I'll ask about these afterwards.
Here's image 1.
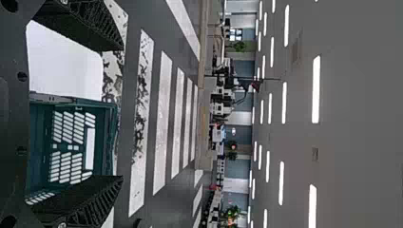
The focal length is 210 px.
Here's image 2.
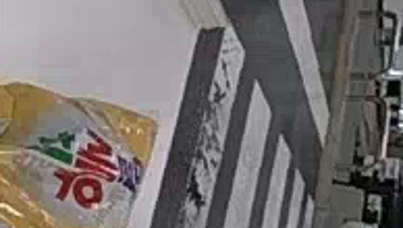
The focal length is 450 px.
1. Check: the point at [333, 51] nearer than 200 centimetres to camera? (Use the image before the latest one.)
No.
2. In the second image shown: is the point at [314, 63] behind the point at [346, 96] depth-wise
No.
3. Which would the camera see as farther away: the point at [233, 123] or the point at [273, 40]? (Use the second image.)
The point at [273, 40].
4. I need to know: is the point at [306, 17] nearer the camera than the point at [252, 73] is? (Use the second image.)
No.
